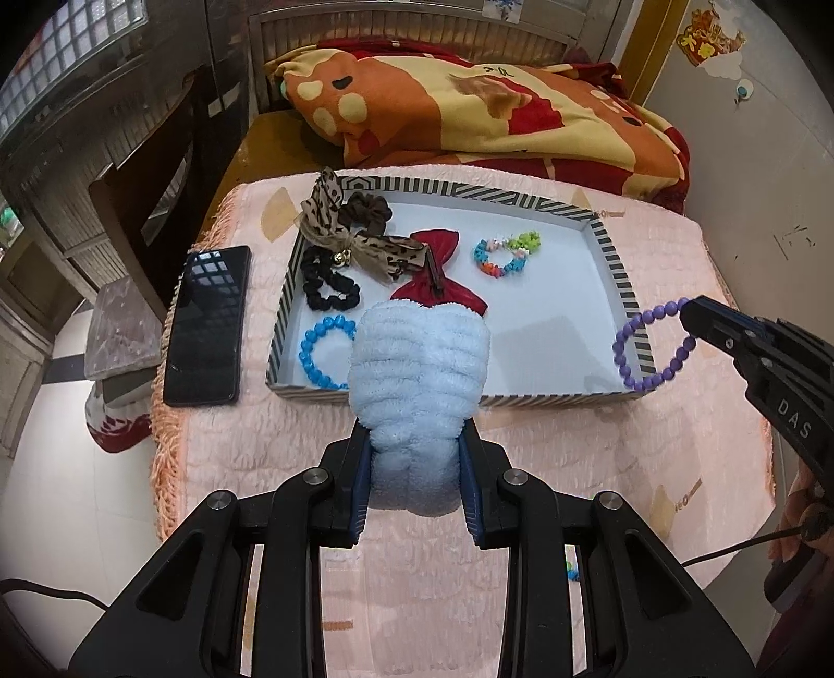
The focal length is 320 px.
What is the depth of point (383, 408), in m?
0.097
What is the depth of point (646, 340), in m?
0.249
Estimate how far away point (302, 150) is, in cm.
38.7
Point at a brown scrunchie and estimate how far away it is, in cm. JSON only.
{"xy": [369, 210], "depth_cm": 29.0}
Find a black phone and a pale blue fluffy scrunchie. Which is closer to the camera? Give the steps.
Black phone: at (204, 347), depth: about 23.2 cm
Pale blue fluffy scrunchie: at (418, 361), depth: about 10.0 cm
Compare the depths: 10.0 < 23.2
Closer to the camera: pale blue fluffy scrunchie
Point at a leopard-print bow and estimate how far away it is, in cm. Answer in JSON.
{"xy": [383, 255], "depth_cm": 27.7}
